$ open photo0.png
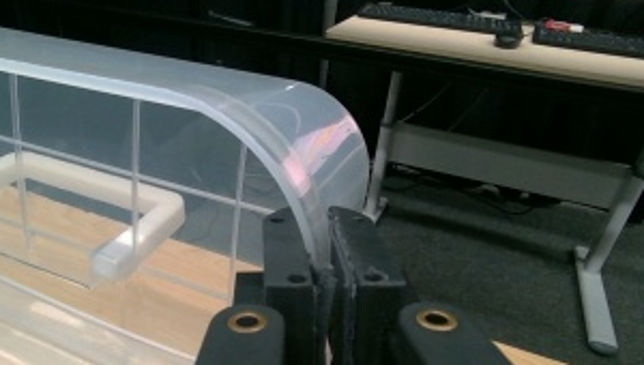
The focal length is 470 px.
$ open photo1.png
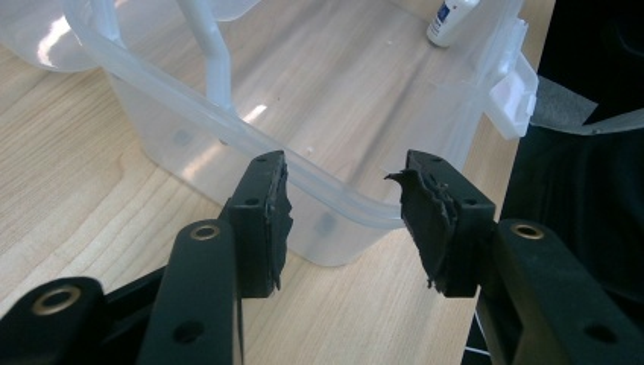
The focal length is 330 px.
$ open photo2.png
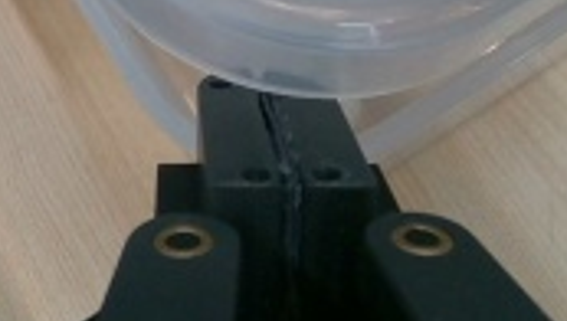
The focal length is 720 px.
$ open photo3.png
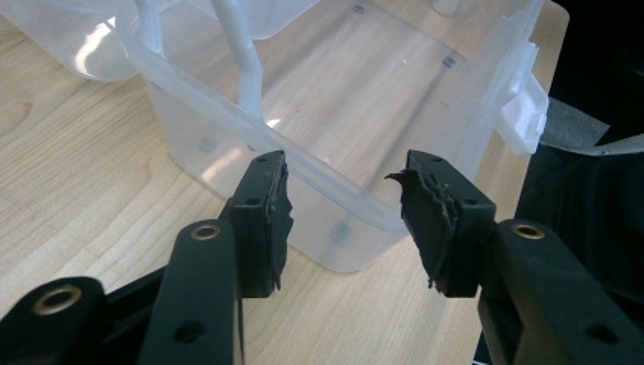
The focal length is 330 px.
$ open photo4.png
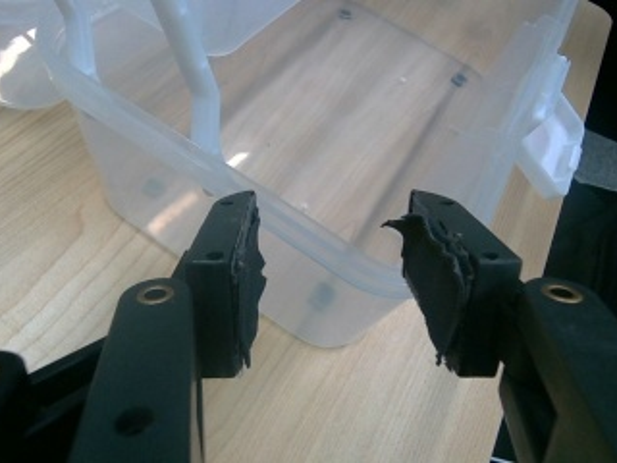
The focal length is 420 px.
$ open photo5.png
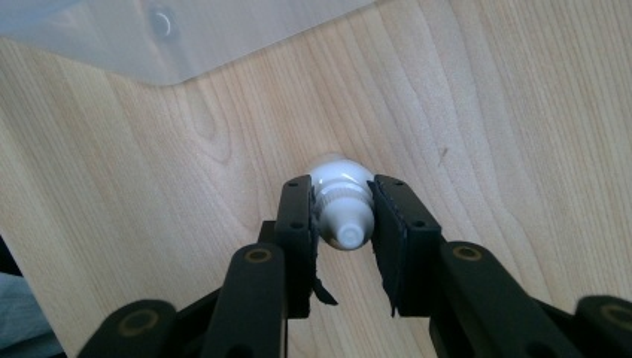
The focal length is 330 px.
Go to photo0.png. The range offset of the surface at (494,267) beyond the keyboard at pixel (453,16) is 0.8 feet.
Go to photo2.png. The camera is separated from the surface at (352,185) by 0.3 feet.
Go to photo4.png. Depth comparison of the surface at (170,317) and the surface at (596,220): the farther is the surface at (596,220).
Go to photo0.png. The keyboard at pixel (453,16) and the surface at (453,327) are 4.8 feet apart.
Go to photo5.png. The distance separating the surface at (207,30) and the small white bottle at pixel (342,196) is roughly 0.4 feet.
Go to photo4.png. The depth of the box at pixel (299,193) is 0.9 feet.
